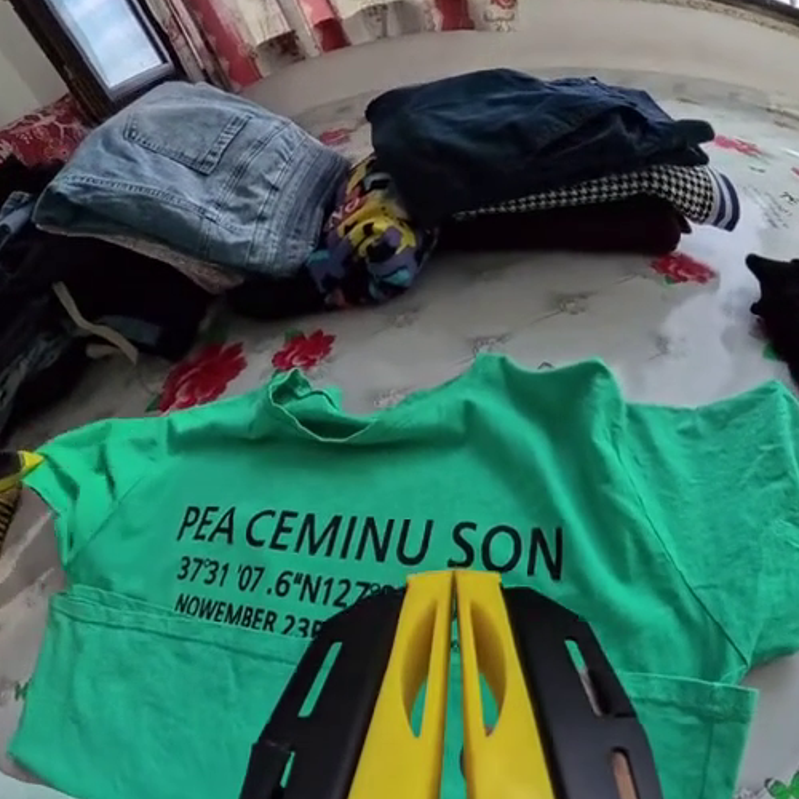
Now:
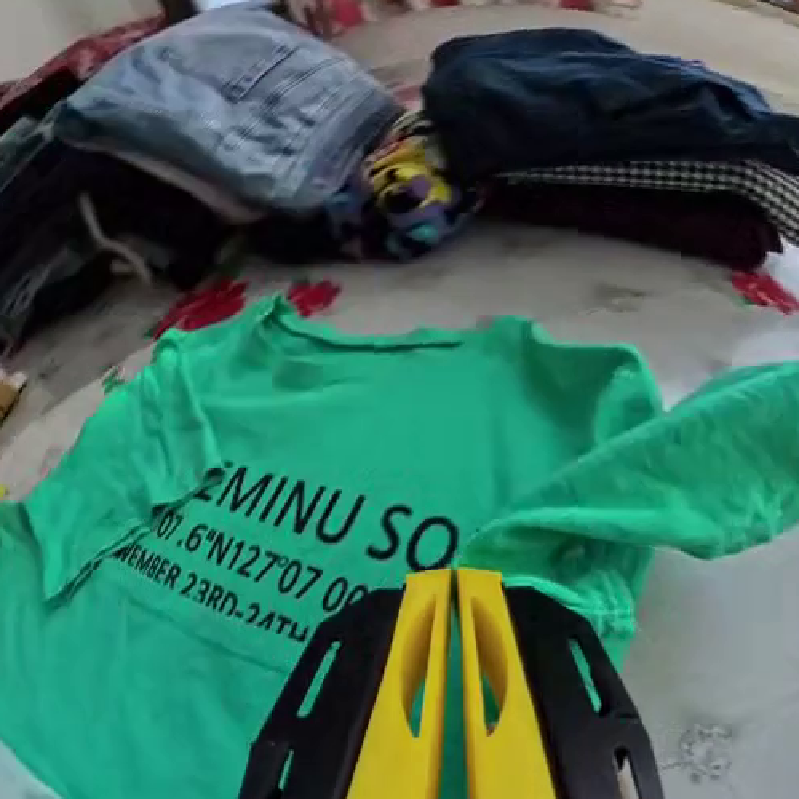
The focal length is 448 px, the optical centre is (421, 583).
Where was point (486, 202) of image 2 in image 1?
[440, 238]
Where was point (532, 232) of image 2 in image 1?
[483, 259]
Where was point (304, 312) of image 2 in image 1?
[308, 362]
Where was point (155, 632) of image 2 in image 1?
[268, 650]
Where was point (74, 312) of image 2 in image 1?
[56, 401]
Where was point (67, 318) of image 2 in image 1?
[50, 409]
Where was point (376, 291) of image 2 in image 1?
[365, 334]
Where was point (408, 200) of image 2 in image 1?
[385, 250]
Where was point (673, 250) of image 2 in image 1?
[602, 251]
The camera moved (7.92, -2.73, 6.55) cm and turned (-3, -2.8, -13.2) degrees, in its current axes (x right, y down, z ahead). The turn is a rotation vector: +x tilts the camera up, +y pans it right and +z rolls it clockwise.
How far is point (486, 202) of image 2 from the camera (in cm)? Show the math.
Same point in image 1: (440, 238)
Lens distortion: too large to triangulate
Depth ≈ 40.0 cm
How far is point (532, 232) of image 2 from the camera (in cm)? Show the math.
Same point in image 1: (483, 259)
Lens distortion: too large to triangulate
Depth ≈ 40.1 cm
